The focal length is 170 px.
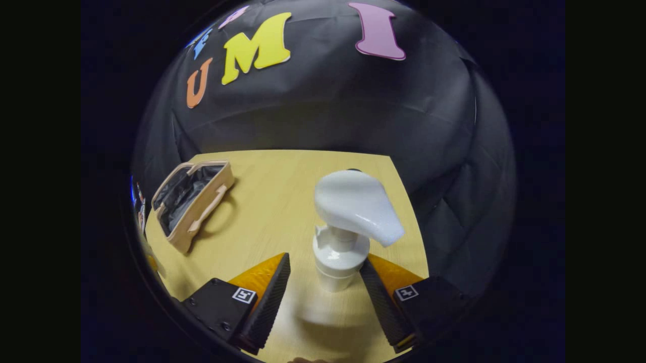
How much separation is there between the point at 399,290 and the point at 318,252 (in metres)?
0.069

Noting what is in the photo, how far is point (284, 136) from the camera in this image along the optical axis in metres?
0.616

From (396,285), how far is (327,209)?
0.075 meters

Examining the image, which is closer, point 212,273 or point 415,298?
point 415,298

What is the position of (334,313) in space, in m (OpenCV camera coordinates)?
(0.021, 0.192, 0.183)

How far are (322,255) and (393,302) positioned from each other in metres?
0.067

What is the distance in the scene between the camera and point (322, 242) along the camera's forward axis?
120 millimetres

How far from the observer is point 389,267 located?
0.362 ft

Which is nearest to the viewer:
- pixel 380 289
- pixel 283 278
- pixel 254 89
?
pixel 380 289

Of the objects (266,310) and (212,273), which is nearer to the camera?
(266,310)

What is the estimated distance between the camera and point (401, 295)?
66mm

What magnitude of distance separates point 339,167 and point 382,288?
443mm

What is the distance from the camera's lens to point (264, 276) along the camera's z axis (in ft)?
0.334

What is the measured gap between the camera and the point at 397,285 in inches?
3.32

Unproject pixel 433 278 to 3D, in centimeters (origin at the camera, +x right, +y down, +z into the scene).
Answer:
(7.1, 5.8, 7.4)

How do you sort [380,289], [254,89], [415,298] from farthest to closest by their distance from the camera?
[254,89]
[380,289]
[415,298]

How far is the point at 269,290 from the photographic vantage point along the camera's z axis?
8.5cm

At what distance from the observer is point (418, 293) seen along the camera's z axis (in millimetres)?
64

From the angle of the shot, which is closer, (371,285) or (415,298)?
(415,298)

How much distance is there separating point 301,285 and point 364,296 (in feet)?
0.326

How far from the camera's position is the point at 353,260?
116mm

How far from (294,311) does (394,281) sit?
0.182 meters

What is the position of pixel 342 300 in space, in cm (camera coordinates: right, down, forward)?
(3.3, 17.5, 19.9)
